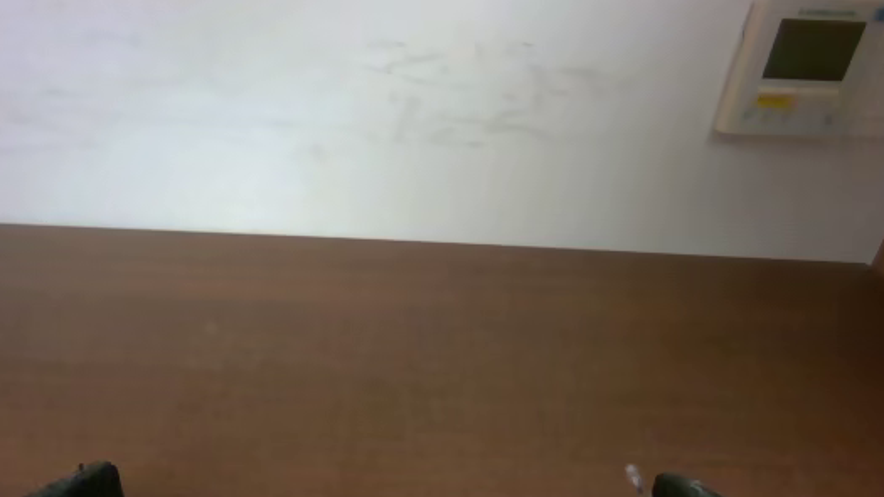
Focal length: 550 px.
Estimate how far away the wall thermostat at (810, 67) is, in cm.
57.3
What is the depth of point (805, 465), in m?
0.344
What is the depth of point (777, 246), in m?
0.643
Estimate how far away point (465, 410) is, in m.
0.374
